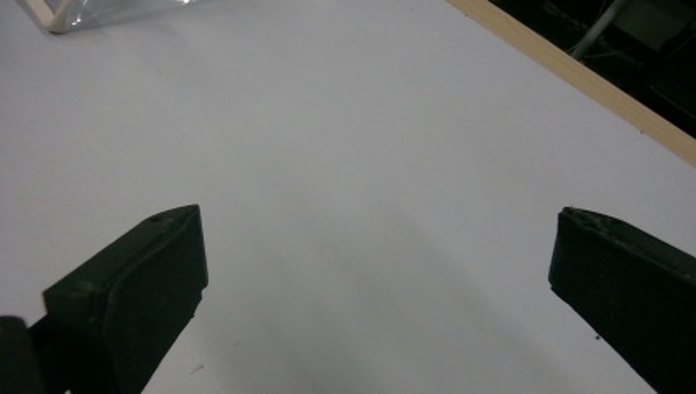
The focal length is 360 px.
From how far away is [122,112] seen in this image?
0.228 meters

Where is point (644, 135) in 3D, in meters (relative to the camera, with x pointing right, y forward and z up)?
(0.262, 0.312, 0.054)

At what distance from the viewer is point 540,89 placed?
0.323 m

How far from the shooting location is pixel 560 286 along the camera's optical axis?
8.6 cm

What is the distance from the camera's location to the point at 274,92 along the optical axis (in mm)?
262

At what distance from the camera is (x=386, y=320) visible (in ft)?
0.618

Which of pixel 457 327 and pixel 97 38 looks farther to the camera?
pixel 97 38

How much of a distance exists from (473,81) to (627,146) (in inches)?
5.55

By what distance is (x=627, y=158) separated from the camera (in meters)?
0.292

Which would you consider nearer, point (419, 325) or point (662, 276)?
point (662, 276)

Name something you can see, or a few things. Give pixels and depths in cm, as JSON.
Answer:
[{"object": "bag", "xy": [56, 20], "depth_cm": 24.8}]

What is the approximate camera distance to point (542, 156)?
27.6 cm

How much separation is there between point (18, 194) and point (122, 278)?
0.627 feet

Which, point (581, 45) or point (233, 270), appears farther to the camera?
point (581, 45)

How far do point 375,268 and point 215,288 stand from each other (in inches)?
3.37

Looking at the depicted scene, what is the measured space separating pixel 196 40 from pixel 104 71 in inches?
2.73

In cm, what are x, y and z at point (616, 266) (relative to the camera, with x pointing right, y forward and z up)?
(5.4, 7.1, -1.4)

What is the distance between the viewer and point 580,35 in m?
1.547
